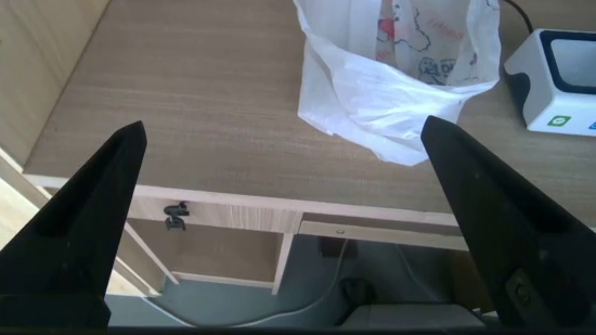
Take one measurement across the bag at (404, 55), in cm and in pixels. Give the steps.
True size: about 20.3 cm
Edge pixels: (305, 55), (499, 55)
Apparent size = 499 - 305 = 194 px
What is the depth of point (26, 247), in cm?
7.7
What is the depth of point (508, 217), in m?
0.084
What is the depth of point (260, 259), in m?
0.912
